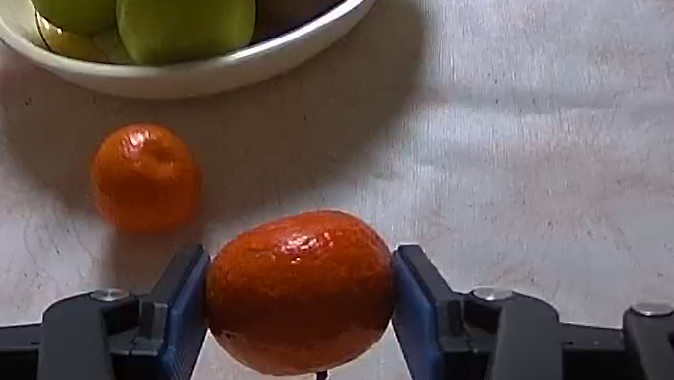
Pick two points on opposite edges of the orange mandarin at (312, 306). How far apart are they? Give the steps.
Actual size: about 2.9 cm
Opposite edges: (254, 228), (352, 360)
Apparent size = sqrt((352 - 254)^2 + (360 - 228)^2) = 164 px
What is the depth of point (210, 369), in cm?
21.5
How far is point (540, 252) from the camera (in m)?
0.230
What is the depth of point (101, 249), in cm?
25.0
